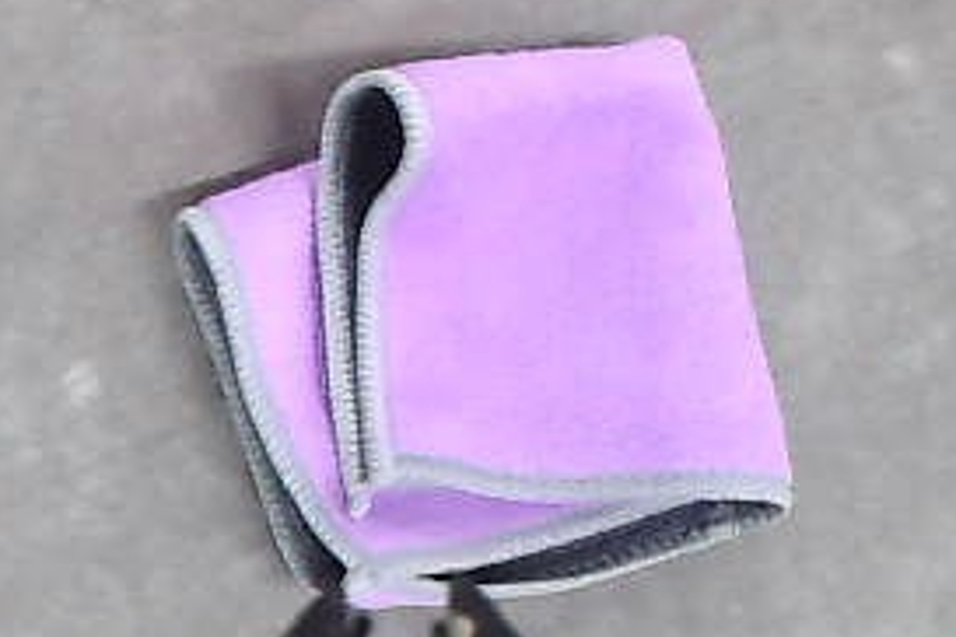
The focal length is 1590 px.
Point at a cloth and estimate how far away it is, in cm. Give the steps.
Pixel: (478, 323)
Endpoints: (420, 64), (533, 591)
Span in pixels = sqrt((533 - 420)**2 + (591 - 64)**2) = 539 px
Physical span ~ 12.6 cm
Depth = focal length * physical span / span in pixels = 1590 * 12.6 / 539 = 37.2 cm
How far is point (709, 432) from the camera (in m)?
0.375
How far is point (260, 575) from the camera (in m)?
0.369
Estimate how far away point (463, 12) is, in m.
0.424
